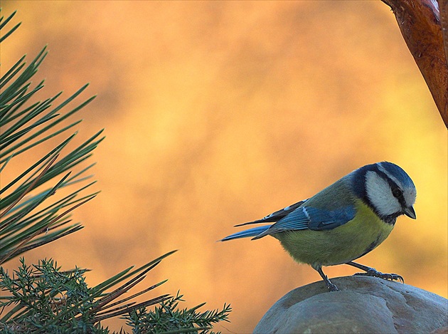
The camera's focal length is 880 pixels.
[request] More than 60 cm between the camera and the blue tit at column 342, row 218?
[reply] nope
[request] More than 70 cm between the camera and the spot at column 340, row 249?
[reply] nope
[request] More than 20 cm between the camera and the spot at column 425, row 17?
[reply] yep
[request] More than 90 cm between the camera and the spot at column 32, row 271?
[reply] nope
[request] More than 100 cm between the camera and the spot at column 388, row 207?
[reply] nope
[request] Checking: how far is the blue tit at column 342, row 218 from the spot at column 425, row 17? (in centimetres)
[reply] around 11.9 cm
